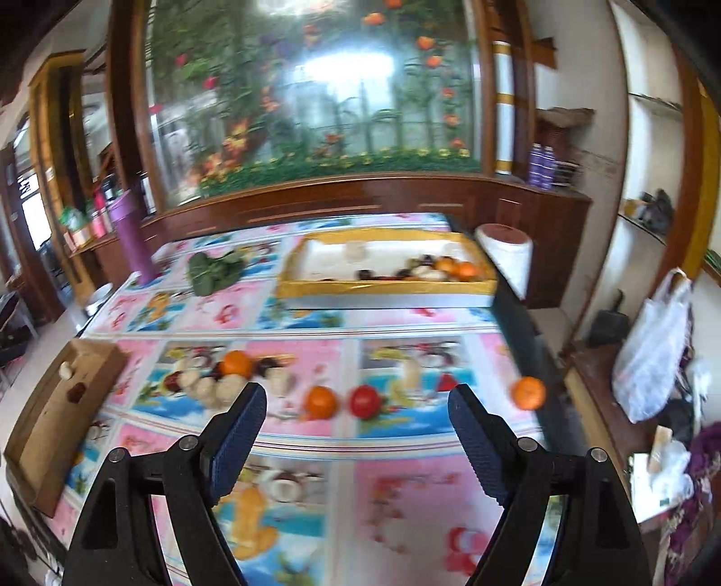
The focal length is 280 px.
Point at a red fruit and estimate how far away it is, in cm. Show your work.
Location: (365, 400)
Edge pixels: (350, 396), (381, 409)
Span in the image = √((381 − 350)² + (409 − 396)²) = 34 px
Physical span ≈ 3.0 cm
Distance from the camera = focal length × physical span ÷ span in the image = 280 × 3.0 ÷ 34 = 24.7 cm
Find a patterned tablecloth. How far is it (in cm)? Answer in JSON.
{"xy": [396, 495], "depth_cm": 18.3}
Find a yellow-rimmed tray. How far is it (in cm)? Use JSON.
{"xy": [382, 288], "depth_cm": 34.1}
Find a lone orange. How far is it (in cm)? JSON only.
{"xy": [528, 392], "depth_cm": 21.5}
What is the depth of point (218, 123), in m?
1.028
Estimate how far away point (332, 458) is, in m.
0.215
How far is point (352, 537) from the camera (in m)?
0.157
